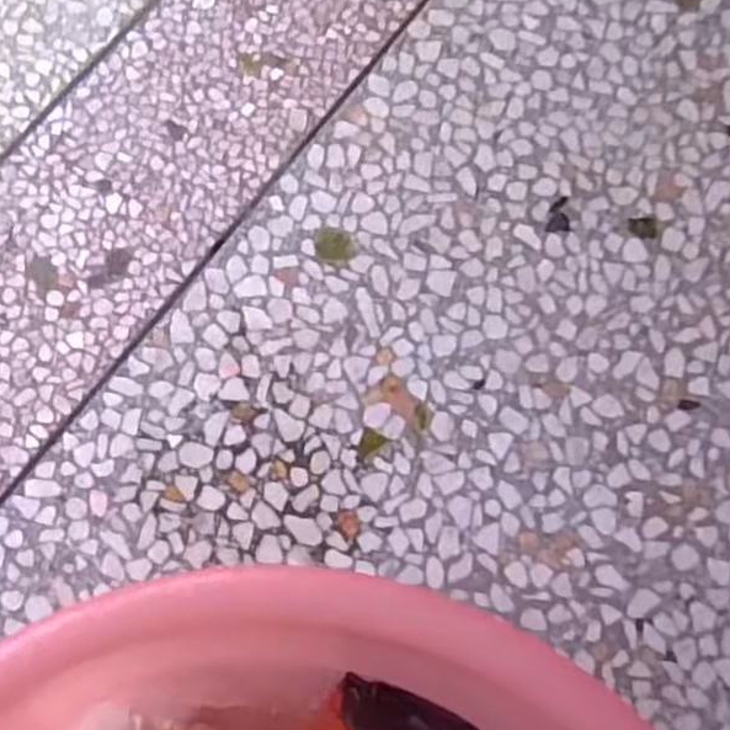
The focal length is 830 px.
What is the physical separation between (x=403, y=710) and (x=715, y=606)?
246 mm

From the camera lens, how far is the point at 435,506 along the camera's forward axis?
61.0 centimetres

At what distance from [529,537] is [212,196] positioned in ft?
1.130

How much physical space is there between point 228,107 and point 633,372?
374mm

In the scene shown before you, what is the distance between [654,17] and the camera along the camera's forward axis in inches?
30.24

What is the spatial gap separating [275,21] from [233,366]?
0.304 m

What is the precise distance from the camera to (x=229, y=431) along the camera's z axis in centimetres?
59.4

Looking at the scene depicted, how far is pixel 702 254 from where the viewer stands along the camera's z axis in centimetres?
71.1

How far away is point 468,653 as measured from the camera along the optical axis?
0.425 metres

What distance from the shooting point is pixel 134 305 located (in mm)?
602

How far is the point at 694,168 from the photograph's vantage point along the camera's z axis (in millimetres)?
731

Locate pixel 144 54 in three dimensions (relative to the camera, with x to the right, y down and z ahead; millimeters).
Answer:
(-184, -256, 661)

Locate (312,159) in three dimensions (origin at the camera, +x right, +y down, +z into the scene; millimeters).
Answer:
(-47, -164, 664)

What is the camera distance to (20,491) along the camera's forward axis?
55.1 cm

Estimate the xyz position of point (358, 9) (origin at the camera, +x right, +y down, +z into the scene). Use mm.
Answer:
(-10, -303, 713)

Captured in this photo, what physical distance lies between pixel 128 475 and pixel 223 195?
9.05 inches

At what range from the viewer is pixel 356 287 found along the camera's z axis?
64.3 centimetres
